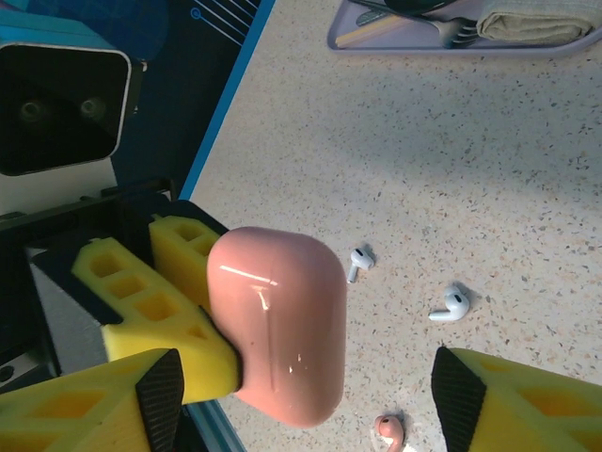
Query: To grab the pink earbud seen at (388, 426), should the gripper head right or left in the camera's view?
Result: Right
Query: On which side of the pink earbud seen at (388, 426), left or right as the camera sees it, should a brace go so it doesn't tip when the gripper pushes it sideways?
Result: Right
